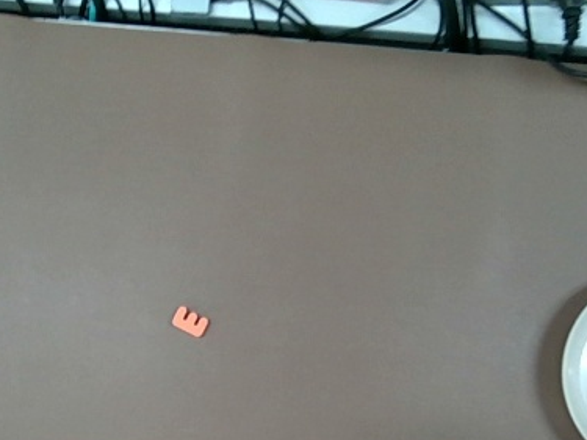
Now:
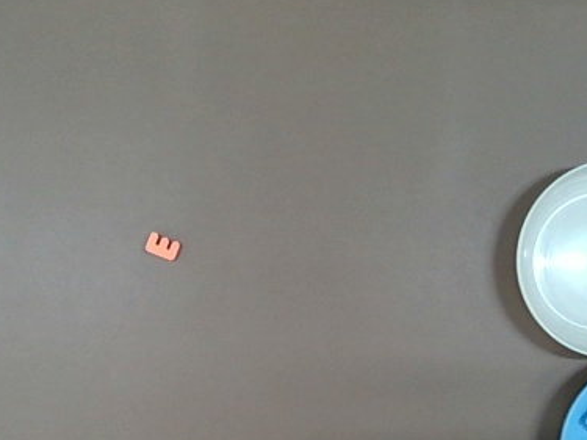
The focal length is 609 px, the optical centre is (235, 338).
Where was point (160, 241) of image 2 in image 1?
[188, 316]
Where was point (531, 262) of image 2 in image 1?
[577, 369]
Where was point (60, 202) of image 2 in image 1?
[89, 267]
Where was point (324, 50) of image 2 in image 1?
[373, 136]
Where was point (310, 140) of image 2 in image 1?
[352, 224]
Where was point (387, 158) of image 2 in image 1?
[431, 250]
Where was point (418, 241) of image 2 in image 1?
[458, 338]
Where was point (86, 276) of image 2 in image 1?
[108, 345]
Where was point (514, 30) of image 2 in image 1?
[569, 131]
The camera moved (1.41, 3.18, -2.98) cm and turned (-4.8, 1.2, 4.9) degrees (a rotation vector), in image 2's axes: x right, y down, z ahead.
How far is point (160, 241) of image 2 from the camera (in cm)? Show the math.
Same point in image 1: (188, 316)
Lens distortion: small
Corrected for the turn = (188, 316) rotated by (4.8, -1.2, -4.9) degrees = (171, 269)
Shift in y = 269 - 241 = 28 px
Pixels from centre = 269 - 338 = -69 px
Depth = (focal length * move down - pixels from centre * move ahead) / shift = (609 * 3.18 - (-69) * (-2.98)) / 28 = (1936.62 - 205.62) / 28 = 1731 / 28 = 61.8 cm
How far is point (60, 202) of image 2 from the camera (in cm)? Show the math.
Same point in image 1: (89, 267)
Lens distortion: small
Corrected for the turn = (89, 267) rotated by (4.8, -1.2, -4.9) degrees = (66, 228)
Shift in y = 228 - 202 = 26 px
Pixels from centre = 228 - 338 = -110 px
Depth = (focal length * move down - pixels from centre * move ahead) / shift = (609 * 3.18 - (-110) * (-2.98)) / 26 = (1936.62 - 327.8) / 26 = 1608.82 / 26 = 61.9 cm
